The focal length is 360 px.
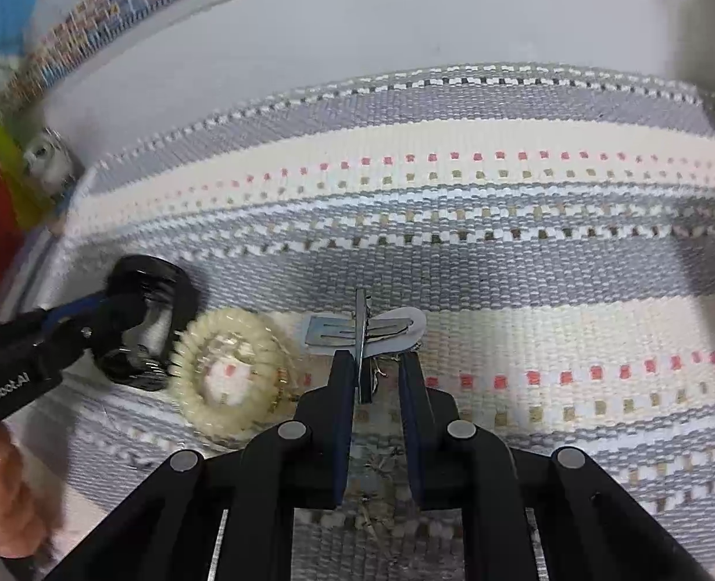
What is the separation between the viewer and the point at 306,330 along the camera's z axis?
156mm

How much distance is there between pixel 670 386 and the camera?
0.097 metres

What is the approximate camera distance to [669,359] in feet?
0.334

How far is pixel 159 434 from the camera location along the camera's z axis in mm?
146

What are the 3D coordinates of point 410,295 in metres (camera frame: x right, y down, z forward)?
(0.023, 0.002, 0.152)

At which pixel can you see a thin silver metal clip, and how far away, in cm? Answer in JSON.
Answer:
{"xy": [364, 334], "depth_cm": 13.5}

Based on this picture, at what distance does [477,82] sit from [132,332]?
0.882ft

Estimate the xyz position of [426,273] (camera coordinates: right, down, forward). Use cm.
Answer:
(3.0, -0.8, 15.5)

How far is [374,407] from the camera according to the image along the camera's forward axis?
130 mm

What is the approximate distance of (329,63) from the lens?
0.233 metres

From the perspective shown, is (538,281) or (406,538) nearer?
(406,538)

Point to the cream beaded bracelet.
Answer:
[233,378]

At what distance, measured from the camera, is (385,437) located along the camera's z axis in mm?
123

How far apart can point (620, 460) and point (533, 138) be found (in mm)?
171

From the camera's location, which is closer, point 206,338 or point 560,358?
point 560,358

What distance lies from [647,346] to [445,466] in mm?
104

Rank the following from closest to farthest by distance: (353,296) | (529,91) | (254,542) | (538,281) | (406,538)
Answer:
(254,542) → (406,538) → (538,281) → (353,296) → (529,91)

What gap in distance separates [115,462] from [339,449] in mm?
153

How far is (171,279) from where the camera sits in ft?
0.527
